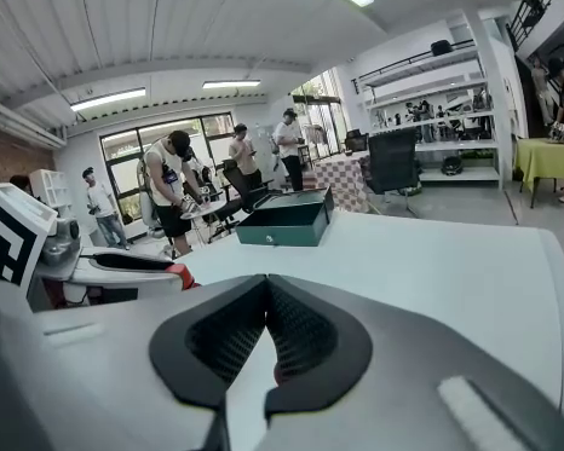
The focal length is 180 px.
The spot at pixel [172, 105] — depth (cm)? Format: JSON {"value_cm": 330}
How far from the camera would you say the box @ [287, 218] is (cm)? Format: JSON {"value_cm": 59}
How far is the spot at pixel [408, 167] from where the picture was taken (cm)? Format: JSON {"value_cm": 158}
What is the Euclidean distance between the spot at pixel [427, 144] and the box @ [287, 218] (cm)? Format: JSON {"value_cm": 318}
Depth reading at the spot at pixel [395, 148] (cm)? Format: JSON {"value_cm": 152}
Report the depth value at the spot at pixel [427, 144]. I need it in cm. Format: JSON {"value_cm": 234}
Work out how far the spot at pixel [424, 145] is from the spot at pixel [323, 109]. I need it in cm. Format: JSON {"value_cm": 380}
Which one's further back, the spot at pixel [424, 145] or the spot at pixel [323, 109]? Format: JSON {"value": "spot at pixel [323, 109]"}
